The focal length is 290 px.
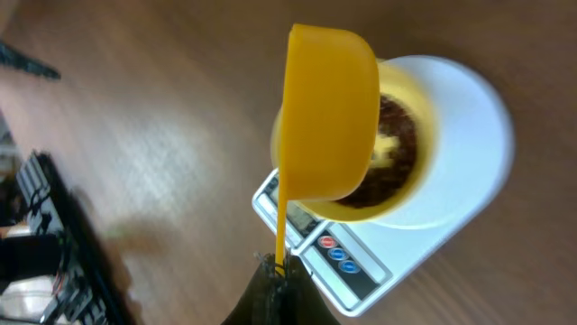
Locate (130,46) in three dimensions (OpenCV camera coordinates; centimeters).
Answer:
(-24.9, -18.5, 46.4)

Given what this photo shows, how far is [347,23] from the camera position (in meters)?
0.31

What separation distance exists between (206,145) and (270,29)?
163 mm

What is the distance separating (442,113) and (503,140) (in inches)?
1.80

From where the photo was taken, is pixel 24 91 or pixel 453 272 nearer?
pixel 453 272

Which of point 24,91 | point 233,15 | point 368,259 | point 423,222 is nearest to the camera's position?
point 423,222

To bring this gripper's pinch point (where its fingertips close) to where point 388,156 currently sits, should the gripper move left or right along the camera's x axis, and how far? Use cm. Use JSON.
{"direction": "right", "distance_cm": 8.3}

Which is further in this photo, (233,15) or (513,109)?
(233,15)

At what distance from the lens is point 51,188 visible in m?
0.48

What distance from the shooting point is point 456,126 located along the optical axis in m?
0.22

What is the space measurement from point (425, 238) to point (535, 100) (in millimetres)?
143

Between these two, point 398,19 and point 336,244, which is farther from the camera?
point 398,19

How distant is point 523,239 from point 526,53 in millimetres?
152

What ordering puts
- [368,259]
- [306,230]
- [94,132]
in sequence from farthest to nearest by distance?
[94,132] → [306,230] → [368,259]

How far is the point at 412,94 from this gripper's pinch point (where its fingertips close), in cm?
17.0

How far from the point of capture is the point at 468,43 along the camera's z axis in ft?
0.85

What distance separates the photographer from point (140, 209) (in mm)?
412

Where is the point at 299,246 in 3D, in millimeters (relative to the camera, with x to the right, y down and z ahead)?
(13, 82, 288)

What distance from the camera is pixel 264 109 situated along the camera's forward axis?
343 millimetres

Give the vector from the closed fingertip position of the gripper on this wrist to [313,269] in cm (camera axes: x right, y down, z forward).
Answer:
(2.6, 6.8, 18.5)

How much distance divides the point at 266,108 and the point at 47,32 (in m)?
0.55

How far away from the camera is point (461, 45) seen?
0.26m

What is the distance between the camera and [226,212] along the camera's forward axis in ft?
1.15

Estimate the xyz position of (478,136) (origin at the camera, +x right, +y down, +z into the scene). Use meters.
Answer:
(0.142, -0.019, 0.215)

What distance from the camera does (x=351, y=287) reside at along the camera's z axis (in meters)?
0.26

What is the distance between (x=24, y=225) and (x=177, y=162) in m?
0.32

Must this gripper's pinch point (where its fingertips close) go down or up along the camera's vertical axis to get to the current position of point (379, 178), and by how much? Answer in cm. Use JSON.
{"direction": "up", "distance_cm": 2.2}
